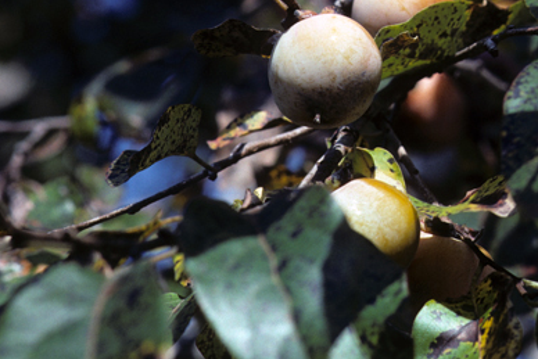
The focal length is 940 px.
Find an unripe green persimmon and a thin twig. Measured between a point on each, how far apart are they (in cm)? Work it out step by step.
Unripe green persimmon: at (325, 71), depth ~ 29.3 cm
Thin twig: at (194, 179), depth ~ 30.0 cm
Difference across the image ~ 5.3 cm
Depth difference = 30.0 - 29.3 = 0.7 cm
Distance = sqrt(difference across the image**2 + depth difference**2) = sqrt(5.3**2 + 0.7**2) = 5.3 cm
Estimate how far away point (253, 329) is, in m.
0.230
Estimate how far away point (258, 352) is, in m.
0.227
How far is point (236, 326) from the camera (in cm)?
23.0
